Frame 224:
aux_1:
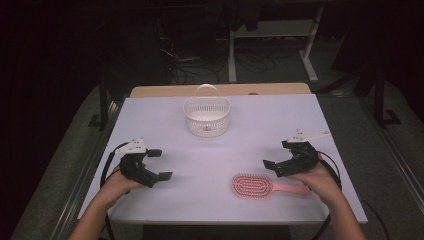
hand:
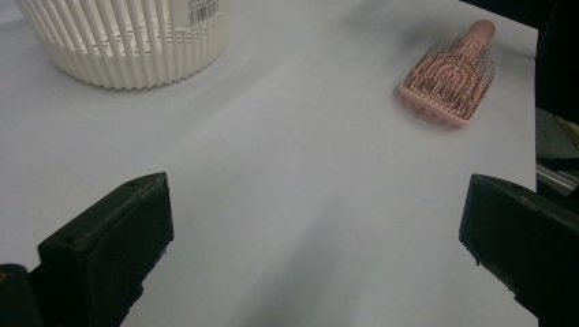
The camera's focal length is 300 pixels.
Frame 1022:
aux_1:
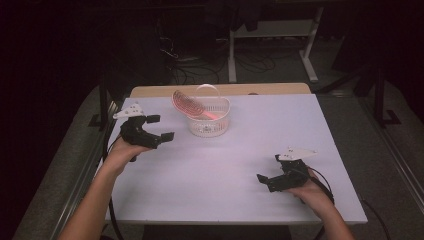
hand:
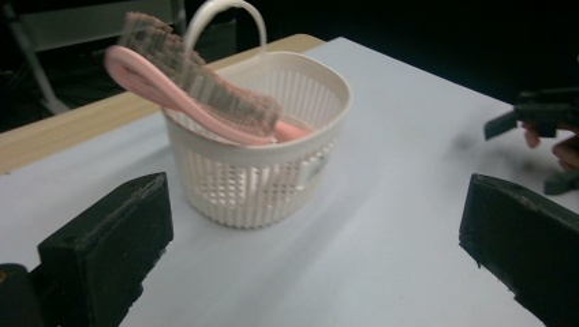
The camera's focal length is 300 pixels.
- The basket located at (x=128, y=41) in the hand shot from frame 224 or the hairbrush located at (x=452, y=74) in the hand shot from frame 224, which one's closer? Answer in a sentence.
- Between the hairbrush located at (x=452, y=74) in the hand shot from frame 224 and the basket located at (x=128, y=41) in the hand shot from frame 224, the lens is nearest to the basket.
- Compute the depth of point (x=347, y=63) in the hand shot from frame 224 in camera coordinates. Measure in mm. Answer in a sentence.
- The distance from the camera to point (x=347, y=63) in the hand shot from frame 224 is 309 millimeters.
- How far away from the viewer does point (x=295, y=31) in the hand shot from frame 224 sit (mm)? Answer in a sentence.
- Along the camera's viewing axis, point (x=295, y=31) in the hand shot from frame 224 is 332 millimeters out.
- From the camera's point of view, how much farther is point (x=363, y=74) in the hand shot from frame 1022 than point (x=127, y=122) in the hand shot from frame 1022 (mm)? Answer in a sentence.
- The depth of point (x=363, y=74) in the hand shot from frame 1022 minus the depth of point (x=127, y=122) in the hand shot from frame 1022 comes out to 152 millimeters.
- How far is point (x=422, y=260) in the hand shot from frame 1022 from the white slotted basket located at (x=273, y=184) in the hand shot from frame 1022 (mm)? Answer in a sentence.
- The white slotted basket located at (x=273, y=184) in the hand shot from frame 1022 lies at a distance from point (x=422, y=260) in the hand shot from frame 1022 of about 155 millimeters.
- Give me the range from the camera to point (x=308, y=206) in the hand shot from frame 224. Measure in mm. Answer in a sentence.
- Relative to the camera, point (x=308, y=206) in the hand shot from frame 224 sits at a depth of 191 millimeters.
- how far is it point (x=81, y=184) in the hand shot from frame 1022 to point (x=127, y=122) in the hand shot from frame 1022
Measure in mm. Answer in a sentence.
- The vector from point (x=81, y=184) in the hand shot from frame 1022 to point (x=127, y=122) in the hand shot from frame 1022 has a length of 125 millimeters.
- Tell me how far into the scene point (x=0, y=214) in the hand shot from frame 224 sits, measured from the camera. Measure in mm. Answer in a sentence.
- The z-distance from the camera to point (x=0, y=214) in the hand shot from frame 224 is 156 millimeters.
